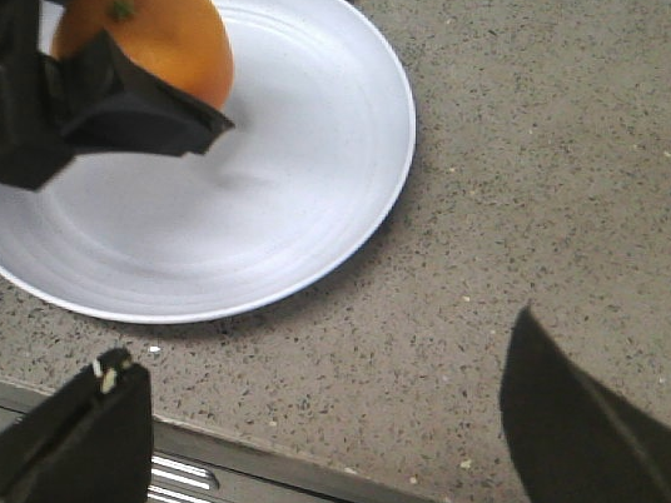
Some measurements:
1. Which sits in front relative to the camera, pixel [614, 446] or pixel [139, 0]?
pixel [614, 446]
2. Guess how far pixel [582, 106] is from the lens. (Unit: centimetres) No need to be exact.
36
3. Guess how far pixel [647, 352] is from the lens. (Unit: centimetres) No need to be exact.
29
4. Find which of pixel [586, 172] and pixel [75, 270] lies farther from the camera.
pixel [586, 172]
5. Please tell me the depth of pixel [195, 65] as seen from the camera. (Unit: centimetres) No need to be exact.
25
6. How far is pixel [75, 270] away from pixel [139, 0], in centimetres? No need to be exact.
12
